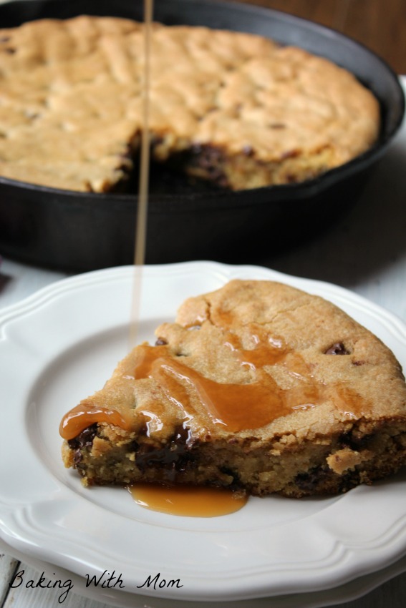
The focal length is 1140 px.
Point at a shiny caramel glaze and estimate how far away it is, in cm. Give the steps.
Pixel: (226, 394)
Endpoints: (65, 415), (355, 392)
Size in pixels = sqrt((355 - 65)^2 + (415 - 392)^2) = 291 px
True size: about 9.4 cm
Depth = focal length * true size / size in pixels = 1140 * 9.4 / 291 = 36.8 cm
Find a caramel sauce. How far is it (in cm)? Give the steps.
Pixel: (187, 499)
Endpoints: (131, 493), (244, 503)
Size in pixels = sqrt((244 - 131)^2 + (503 - 493)^2) = 113 px
True size: about 3.6 cm
Depth = focal length * true size / size in pixels = 1140 * 3.6 / 113 = 36.3 cm
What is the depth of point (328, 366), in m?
0.377
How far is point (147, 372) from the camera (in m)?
0.377
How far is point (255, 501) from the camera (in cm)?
36.0
